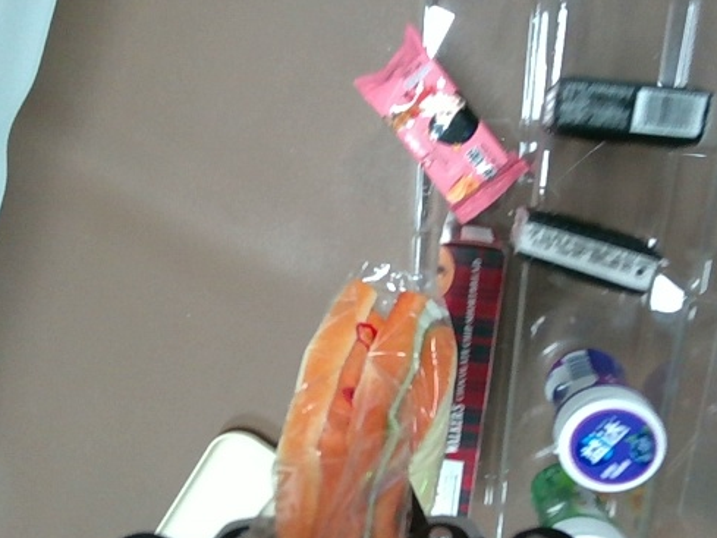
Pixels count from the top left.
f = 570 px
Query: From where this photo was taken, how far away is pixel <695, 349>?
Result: 42.0 centimeters.
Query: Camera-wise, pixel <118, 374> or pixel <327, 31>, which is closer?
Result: Pixel <327, 31>.
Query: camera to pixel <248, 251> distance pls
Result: 49.3 centimeters.
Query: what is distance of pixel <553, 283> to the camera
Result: 43.2 centimeters.
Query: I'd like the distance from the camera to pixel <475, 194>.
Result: 37.9 centimeters.
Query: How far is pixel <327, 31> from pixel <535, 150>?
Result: 18.2 centimeters.
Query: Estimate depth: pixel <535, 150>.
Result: 42.0 centimeters.
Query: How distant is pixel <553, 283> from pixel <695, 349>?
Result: 12.3 centimeters.
